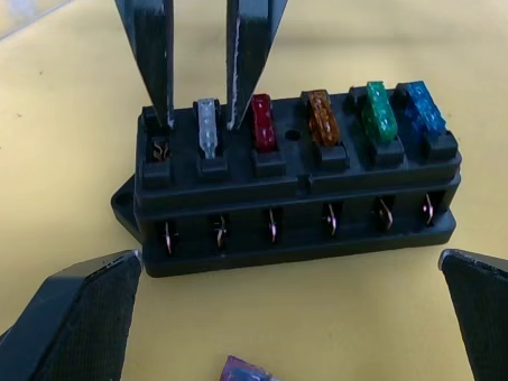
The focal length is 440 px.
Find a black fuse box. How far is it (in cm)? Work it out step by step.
Position in the image: (306, 200)
Edges: (114, 196), (460, 163)
Span in the image = sqrt((460 - 114)**2 + (196 - 163)**2) = 348 px
Physical span ~ 10.5 cm
Depth = focal length * physical span / span in the image = 440 * 10.5 / 348 = 13.3 cm
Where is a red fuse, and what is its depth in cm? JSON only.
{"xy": [266, 143], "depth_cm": 12.4}
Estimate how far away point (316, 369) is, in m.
0.113
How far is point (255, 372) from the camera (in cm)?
11.0
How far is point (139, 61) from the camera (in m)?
0.112
